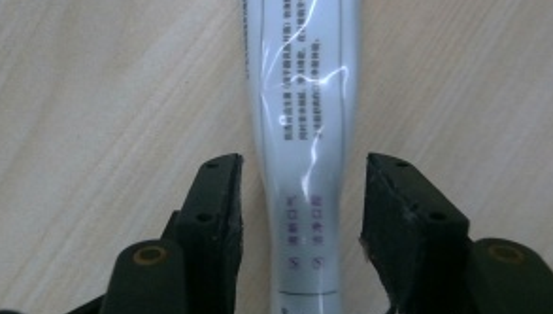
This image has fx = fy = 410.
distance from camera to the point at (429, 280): 7.2 cm
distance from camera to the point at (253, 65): 12.9 cm
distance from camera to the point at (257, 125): 12.6 cm
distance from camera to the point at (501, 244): 7.0 cm
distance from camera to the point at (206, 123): 14.1 cm
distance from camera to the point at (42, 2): 13.7 cm
